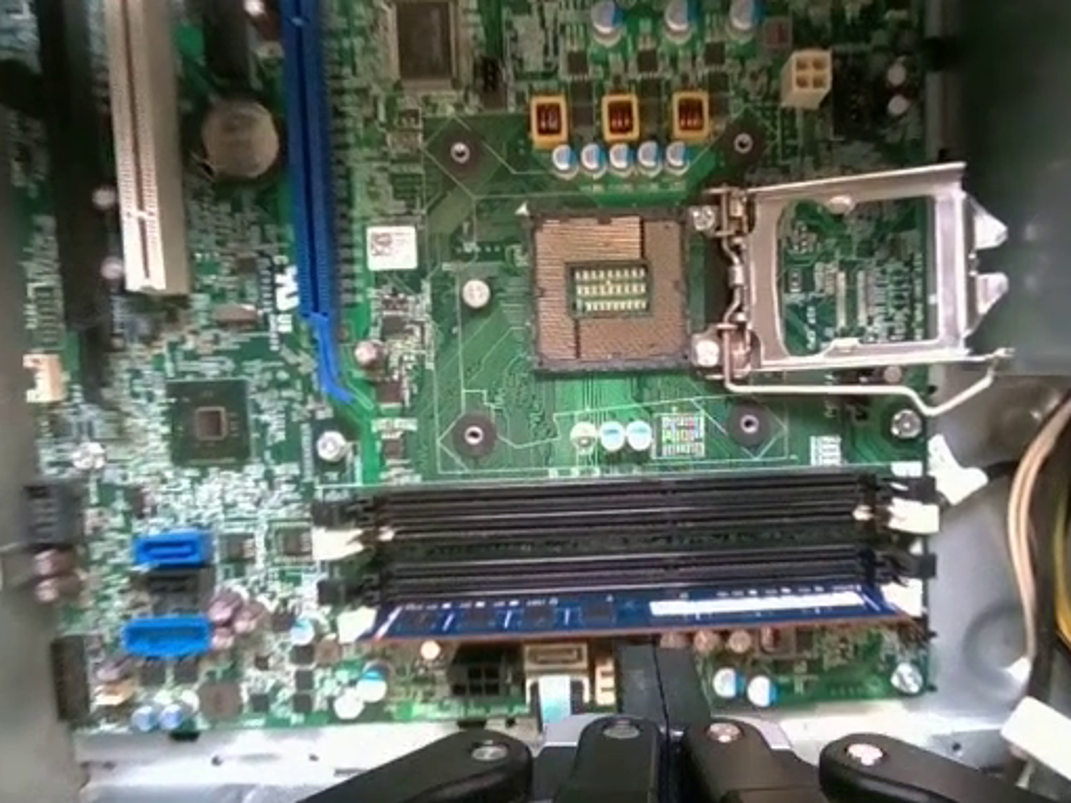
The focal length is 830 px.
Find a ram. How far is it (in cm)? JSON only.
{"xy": [638, 609], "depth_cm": 21.4}
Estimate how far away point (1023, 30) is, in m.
0.188
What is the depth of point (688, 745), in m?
0.117
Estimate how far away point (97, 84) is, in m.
0.213
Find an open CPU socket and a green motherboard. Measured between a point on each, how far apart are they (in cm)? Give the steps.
Open CPU socket: pixel (604, 288), depth ≈ 22.3 cm
Green motherboard: pixel (447, 208), depth ≈ 22.1 cm
Difference in the image plane ≈ 4.7 cm
Depth difference = 22.3 - 22.1 = 0.2 cm
Distance = √(difference in the image plane² + depth difference²) = √(4.7² + 0.2²) = 4.7 cm
